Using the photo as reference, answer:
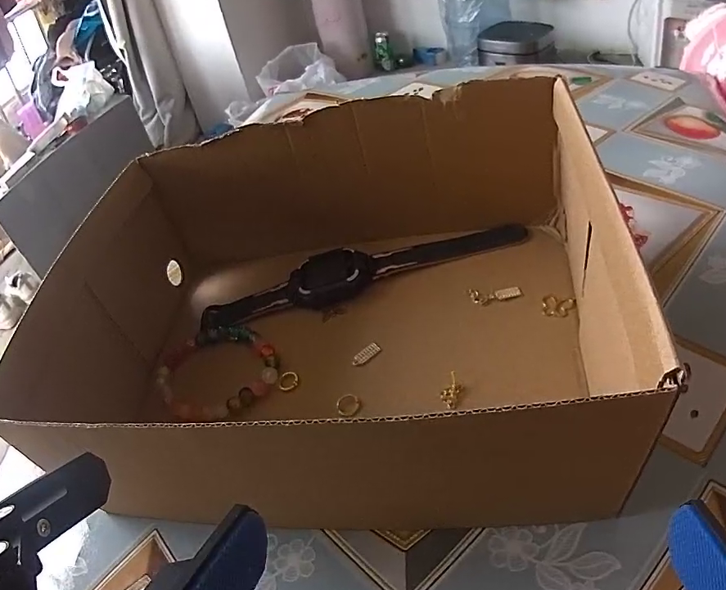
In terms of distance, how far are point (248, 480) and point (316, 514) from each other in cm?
4.2

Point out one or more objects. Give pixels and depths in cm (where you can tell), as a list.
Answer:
- multicolour bead bracelet [220, 380]
- open cardboard box [376, 466]: 16.0 cm
- black watch [335, 281]: 33.2 cm

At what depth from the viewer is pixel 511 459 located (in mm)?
149

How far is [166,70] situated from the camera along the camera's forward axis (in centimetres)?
175.4

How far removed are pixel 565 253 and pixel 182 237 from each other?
0.961 ft

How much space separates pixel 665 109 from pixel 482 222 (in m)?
0.285

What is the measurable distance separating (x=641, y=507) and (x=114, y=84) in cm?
210.9

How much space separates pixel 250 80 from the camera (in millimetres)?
1813

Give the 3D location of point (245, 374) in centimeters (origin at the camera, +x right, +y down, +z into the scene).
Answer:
(-7.7, 4.8, 31.5)

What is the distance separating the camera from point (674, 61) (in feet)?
4.933

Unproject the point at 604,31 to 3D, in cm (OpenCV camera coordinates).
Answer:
(91.9, -114.9, 172.6)

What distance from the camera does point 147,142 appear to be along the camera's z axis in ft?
5.047

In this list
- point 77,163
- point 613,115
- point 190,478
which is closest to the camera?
point 190,478

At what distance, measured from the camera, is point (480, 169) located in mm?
323

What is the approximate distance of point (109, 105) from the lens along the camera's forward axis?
1.421 m

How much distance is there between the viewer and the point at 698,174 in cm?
34.4

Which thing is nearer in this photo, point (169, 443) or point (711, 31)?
point (169, 443)

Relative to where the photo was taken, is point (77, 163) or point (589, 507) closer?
point (589, 507)
